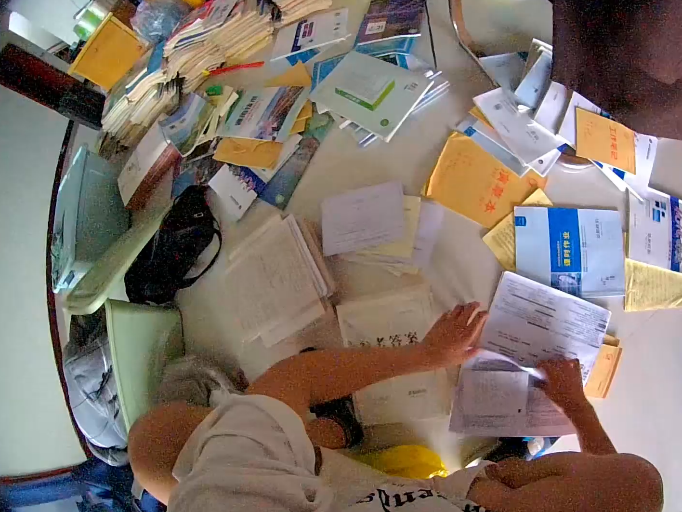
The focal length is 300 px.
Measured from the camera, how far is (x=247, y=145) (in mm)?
837

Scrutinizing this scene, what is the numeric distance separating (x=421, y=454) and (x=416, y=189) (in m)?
0.62

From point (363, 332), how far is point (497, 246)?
35.2 cm

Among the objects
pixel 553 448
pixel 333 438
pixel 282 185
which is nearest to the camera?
pixel 553 448

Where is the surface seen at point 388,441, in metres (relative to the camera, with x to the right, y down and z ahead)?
(0.096, 0.432, 0.585)

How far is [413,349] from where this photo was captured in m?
0.61

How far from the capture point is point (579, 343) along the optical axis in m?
0.47

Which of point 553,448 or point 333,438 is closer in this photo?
point 553,448

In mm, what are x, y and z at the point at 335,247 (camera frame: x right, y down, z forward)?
(-14, -19, 680)

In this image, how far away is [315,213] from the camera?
28.49 inches

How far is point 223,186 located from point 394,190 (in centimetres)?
53.3

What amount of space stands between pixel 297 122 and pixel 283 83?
20.1cm

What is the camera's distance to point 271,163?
2.644 ft

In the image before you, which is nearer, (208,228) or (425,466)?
(425,466)

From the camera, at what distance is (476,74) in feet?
2.07

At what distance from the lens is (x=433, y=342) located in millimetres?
598

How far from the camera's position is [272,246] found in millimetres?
700

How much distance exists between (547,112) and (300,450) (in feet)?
2.64

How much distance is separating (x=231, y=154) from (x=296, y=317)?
558mm

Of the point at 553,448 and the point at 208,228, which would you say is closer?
the point at 553,448

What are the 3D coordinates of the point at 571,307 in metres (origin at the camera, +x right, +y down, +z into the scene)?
(0.502, 0.118, 0.498)

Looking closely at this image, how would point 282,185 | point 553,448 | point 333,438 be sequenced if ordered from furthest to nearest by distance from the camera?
point 282,185 > point 333,438 > point 553,448

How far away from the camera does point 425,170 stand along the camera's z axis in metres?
0.65
